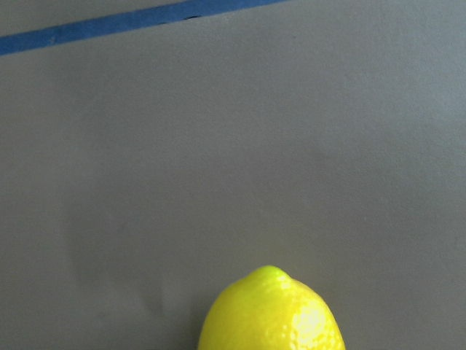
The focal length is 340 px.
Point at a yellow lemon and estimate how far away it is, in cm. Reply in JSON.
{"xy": [267, 311], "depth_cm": 13.4}
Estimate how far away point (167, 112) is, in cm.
18.5
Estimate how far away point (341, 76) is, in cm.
18.5
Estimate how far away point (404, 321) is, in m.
0.185
